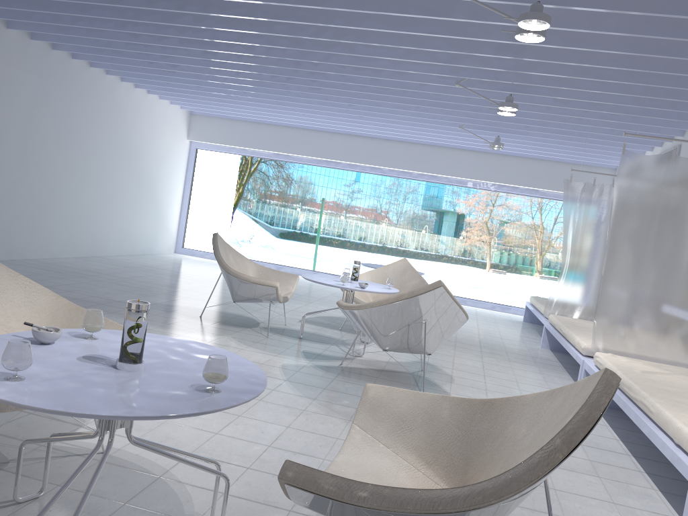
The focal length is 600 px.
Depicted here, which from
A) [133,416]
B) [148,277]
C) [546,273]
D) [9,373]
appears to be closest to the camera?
[133,416]

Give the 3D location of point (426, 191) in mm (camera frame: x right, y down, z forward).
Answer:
(1576, -1257, 11314)

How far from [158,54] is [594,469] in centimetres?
593

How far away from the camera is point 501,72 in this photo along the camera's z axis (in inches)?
205

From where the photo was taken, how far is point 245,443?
2.61 metres

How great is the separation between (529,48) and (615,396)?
103 inches

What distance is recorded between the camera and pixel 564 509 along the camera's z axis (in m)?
2.45

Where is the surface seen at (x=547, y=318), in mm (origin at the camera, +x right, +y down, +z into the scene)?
(2289, 675, 6689)

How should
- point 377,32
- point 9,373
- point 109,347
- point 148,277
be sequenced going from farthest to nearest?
1. point 148,277
2. point 377,32
3. point 109,347
4. point 9,373

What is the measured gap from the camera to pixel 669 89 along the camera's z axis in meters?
4.94

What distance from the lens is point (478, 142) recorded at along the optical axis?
866 cm

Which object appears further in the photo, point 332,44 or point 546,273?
point 546,273

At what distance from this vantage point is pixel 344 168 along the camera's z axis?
998 cm

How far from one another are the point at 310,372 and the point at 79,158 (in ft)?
17.4

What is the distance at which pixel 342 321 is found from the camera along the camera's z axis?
244 inches

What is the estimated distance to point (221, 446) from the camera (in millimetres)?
2536

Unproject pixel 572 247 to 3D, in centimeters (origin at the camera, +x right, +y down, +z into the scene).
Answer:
(247, -11, 644)

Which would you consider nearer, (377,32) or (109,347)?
(109,347)

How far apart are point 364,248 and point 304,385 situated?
316 inches

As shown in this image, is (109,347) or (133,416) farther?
(109,347)

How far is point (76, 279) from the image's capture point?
20.3 feet

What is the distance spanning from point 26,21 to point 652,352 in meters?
6.59

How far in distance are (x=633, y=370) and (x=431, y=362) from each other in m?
1.62
